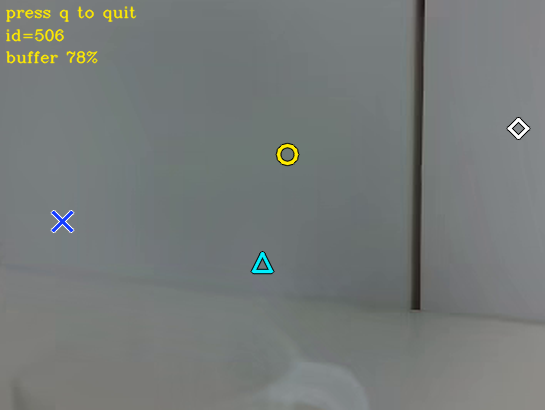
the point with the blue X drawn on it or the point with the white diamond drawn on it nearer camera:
the point with the white diamond drawn on it
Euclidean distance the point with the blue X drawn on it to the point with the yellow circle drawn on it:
0.161 m
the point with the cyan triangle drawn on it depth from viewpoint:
0.557 m
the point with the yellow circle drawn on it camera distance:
0.535 m
